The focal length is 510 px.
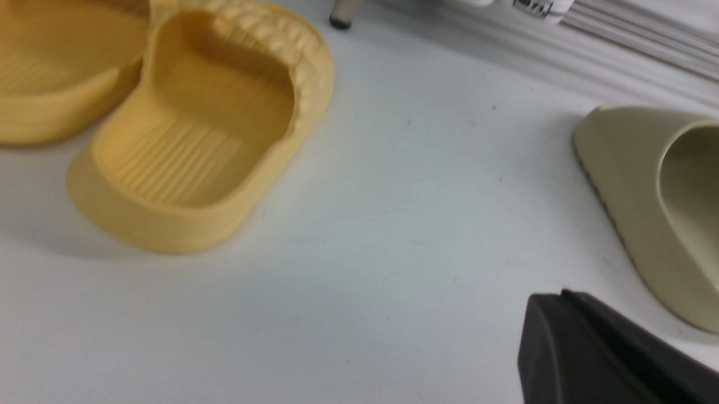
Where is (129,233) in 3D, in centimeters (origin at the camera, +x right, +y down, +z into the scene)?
(-10.1, 1.1, 22.0)

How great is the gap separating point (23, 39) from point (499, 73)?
15.83 inches

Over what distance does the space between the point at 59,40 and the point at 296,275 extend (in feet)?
0.675

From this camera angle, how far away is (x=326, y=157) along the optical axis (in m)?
0.328

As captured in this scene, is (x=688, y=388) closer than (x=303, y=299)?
Yes

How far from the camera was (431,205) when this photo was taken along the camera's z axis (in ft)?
1.071

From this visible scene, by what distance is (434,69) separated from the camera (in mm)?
472

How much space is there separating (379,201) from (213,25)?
6.13 inches

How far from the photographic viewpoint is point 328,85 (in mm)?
352

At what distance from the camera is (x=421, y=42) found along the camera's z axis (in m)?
0.507

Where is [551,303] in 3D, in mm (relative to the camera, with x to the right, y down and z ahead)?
(40, 20, 108)

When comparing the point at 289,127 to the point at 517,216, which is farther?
the point at 517,216

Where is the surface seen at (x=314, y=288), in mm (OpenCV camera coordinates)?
(-24, 39, 250)

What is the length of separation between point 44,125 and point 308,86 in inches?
5.30

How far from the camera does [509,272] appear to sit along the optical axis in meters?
0.303

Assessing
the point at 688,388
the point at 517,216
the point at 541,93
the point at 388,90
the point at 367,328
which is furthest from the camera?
the point at 541,93

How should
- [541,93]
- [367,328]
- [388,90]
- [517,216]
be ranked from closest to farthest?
[367,328]
[517,216]
[388,90]
[541,93]

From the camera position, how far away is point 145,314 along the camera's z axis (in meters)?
0.213

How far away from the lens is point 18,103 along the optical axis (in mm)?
235

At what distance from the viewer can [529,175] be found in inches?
15.37

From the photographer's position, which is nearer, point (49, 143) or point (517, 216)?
point (49, 143)

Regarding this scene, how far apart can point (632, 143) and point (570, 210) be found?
0.073m

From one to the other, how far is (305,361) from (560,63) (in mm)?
498
